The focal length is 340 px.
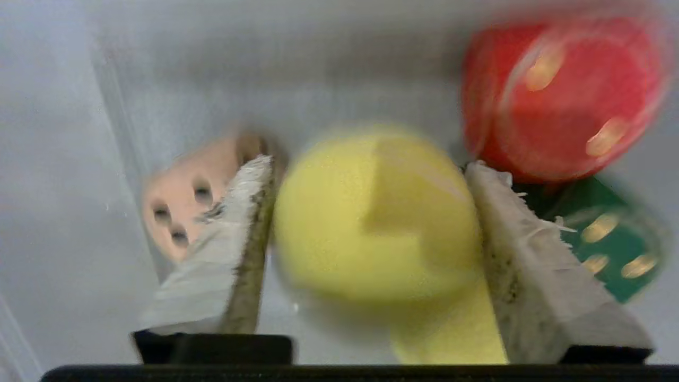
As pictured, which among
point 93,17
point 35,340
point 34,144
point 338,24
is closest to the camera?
point 338,24

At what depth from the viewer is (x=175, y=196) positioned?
0.454 feet

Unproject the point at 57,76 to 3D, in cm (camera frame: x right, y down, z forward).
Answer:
(-14.7, -6.1, 17.6)

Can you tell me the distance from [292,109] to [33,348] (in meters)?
0.278

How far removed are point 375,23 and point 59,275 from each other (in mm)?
254

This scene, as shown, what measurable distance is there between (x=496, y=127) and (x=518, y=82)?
0.050ft

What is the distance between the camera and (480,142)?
12.7cm

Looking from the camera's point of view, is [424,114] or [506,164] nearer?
[506,164]

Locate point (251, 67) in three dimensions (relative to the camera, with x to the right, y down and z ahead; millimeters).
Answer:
(-41, -58, 157)

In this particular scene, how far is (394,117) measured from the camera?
161 mm

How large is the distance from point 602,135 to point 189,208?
0.498 feet

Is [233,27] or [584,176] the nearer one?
[584,176]

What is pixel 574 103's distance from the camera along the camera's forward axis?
0.106 m

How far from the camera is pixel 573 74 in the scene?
4.07 inches

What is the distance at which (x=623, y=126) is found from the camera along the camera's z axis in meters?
0.106

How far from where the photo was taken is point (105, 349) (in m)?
0.247

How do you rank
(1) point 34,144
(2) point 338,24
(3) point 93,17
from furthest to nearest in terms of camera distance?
1. (1) point 34,144
2. (3) point 93,17
3. (2) point 338,24

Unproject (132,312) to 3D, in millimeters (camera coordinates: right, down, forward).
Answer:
(-141, 81, 230)

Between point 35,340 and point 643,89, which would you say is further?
point 35,340

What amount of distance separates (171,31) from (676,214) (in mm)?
250

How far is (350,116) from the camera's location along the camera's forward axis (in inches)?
6.44

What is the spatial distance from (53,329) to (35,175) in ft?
0.402

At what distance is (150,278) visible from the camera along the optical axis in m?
0.217
